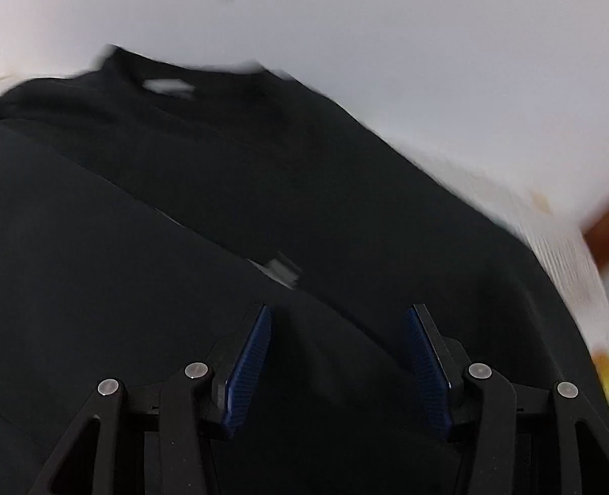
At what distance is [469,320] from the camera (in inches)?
6.18

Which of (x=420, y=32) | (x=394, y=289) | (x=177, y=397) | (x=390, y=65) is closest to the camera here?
(x=177, y=397)

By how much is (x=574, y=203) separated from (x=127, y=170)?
488mm

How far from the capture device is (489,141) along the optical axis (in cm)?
27.3

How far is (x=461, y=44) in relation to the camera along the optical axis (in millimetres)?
203

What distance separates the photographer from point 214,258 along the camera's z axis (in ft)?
0.49

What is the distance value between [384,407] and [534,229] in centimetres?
24.9

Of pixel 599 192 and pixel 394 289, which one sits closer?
pixel 394 289

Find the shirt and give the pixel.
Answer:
(155, 216)

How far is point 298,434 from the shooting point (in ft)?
0.35

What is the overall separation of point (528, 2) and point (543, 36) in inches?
1.39

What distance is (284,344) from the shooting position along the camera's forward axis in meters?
0.13

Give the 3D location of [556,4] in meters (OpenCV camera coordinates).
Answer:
(0.208, -0.206, 0.138)

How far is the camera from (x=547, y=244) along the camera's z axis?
242 millimetres

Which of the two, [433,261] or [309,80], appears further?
[309,80]

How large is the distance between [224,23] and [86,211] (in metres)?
0.20

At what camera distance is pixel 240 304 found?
0.452ft

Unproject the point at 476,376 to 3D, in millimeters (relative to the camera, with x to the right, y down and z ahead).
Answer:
(45, 35, 70)
